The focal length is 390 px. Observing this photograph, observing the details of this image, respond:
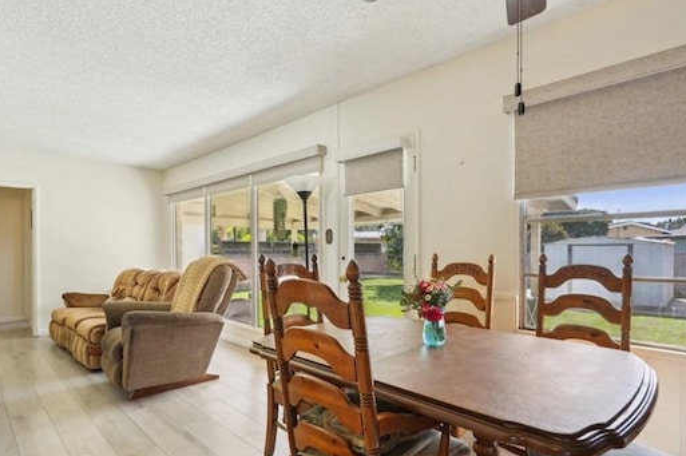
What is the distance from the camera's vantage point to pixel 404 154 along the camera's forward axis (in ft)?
10.0

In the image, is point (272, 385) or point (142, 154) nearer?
point (272, 385)

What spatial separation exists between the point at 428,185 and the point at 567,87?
41.9 inches

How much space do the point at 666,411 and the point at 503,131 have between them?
5.79ft

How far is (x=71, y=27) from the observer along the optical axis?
241 cm

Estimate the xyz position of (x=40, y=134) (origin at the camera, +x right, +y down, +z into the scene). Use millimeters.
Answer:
(-3399, -1041, 4575)

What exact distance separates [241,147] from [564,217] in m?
3.74

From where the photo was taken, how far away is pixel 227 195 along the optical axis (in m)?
5.23

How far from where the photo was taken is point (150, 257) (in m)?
6.26

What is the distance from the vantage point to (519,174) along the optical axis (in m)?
2.38

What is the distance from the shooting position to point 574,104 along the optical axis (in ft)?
7.11

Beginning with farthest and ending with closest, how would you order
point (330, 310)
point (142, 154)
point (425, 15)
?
point (142, 154)
point (425, 15)
point (330, 310)

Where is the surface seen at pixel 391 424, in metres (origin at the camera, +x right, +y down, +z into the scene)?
(0.14, 0.58, 1.10)

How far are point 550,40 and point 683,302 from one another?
1.63 m

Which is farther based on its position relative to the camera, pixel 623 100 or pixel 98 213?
pixel 98 213

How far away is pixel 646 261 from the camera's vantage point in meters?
2.00

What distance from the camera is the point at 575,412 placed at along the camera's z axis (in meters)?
0.93

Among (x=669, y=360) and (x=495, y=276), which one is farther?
(x=495, y=276)

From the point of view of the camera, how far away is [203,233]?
5599 mm

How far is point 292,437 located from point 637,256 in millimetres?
2006

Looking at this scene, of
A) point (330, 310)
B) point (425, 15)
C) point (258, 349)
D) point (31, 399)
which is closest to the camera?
point (330, 310)

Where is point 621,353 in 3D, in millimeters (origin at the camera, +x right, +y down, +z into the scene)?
(1084, 490, 1433)

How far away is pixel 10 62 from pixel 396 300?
130 inches
